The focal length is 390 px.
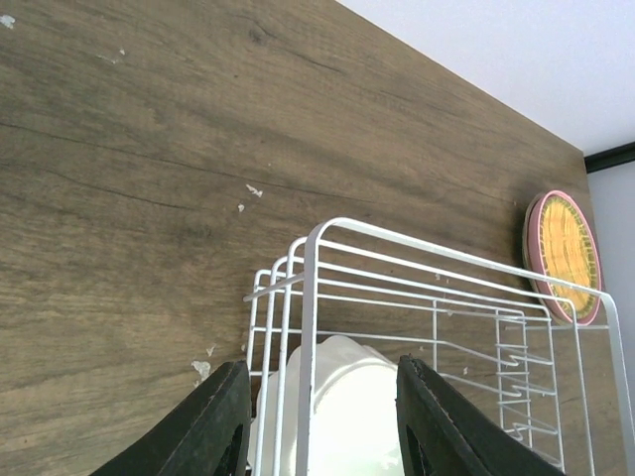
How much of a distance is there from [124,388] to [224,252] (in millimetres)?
109

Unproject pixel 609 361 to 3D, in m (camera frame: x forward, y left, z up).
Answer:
(0.674, -0.506, -0.211)

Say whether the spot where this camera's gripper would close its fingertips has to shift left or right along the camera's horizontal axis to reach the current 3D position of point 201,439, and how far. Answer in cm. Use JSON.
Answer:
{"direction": "left", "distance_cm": 2.0}

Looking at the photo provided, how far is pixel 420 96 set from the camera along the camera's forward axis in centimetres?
47.8

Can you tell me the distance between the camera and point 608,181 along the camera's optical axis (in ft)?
2.594

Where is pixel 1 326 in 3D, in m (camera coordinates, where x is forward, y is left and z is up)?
(0.206, 0.172, -0.046)

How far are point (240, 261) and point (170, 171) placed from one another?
8.3cm

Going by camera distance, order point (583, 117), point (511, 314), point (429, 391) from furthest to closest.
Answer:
1. point (583, 117)
2. point (511, 314)
3. point (429, 391)

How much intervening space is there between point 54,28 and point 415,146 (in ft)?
1.146

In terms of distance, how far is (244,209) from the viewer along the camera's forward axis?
306 millimetres

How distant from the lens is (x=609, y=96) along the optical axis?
59.9 centimetres

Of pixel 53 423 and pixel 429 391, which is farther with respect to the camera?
pixel 53 423

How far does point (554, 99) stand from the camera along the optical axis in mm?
606

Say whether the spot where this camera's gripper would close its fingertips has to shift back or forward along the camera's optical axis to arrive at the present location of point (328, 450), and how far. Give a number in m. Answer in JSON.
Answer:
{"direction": "forward", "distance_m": 0.143}

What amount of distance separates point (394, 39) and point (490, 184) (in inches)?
9.19

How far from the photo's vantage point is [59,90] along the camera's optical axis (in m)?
0.243

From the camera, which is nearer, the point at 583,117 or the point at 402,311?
the point at 402,311

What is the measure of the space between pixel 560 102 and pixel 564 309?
334 mm

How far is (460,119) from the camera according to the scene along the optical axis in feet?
1.721

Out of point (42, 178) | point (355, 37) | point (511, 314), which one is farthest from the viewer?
point (511, 314)

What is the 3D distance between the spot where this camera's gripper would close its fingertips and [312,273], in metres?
0.098

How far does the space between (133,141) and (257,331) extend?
0.529 feet

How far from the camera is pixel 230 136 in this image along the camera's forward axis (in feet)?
1.019

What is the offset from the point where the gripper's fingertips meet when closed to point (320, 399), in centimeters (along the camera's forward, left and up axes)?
(14.8, 0.1, -6.4)

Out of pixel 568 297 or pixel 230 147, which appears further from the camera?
pixel 568 297

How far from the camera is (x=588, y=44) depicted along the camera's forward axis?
48.9 centimetres

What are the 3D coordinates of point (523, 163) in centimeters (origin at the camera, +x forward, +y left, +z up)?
(61.4, -32.1, 12.5)
